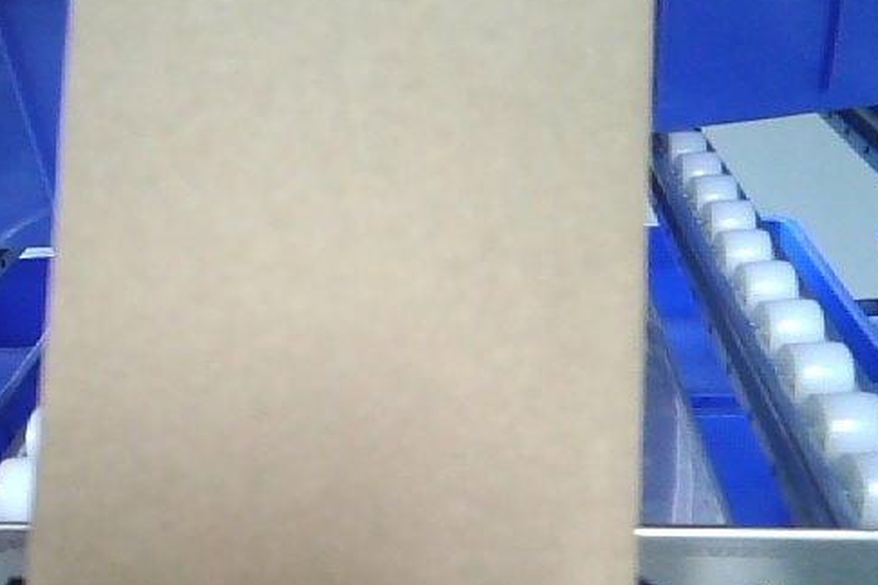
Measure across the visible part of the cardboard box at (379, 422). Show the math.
True size ≈ 5.4 cm
Endpoints: (44, 412), (640, 430)
Size in pixels = √((640 − 44)² + (430 − 412)²) = 596 px
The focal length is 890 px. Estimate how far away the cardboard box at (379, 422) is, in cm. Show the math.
Depth = focal length × true size / size in pixels = 890 × 5.4 / 596 = 8.1 cm
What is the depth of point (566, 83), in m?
0.083
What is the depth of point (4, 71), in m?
0.470
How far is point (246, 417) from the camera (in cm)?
8.1
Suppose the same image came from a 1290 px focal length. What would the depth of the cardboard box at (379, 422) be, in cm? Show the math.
Depth = focal length × true size / size in pixels = 1290 × 5.4 / 596 = 11.7 cm
